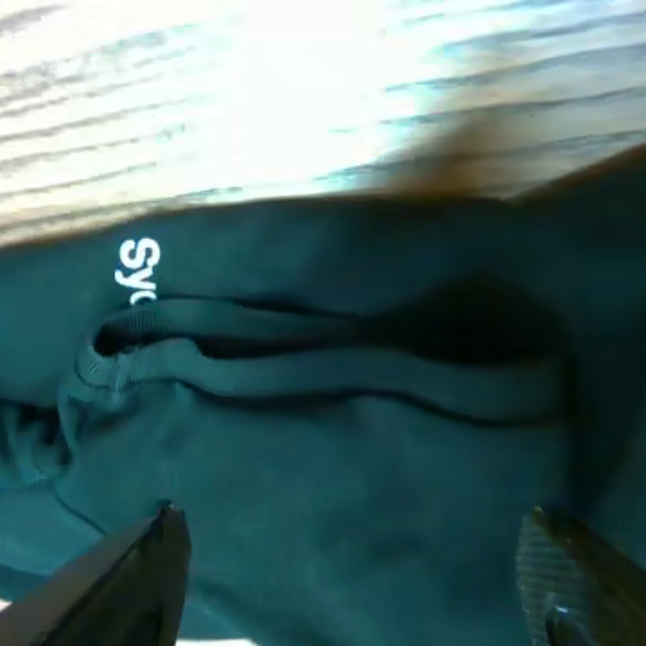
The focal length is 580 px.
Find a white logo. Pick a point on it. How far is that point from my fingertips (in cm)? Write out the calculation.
Where the fingertips would meet: pixel (350, 534), depth ≈ 9.5 cm
White logo: pixel (139, 253), depth ≈ 18.1 cm
Forward = object depth - fingertip depth = 18.1 - 9.5 = 8.6 cm
Right of the fingertips ≈ -6.6 cm
Down from the fingertips ≈ -5.6 cm
Total distance = √(forward² + right² + down²) = √(8.6² + (-6.6)² + (-5.6)²) = 12.2 cm
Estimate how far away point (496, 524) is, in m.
0.182
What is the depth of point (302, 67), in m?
0.157
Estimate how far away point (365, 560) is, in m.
0.189
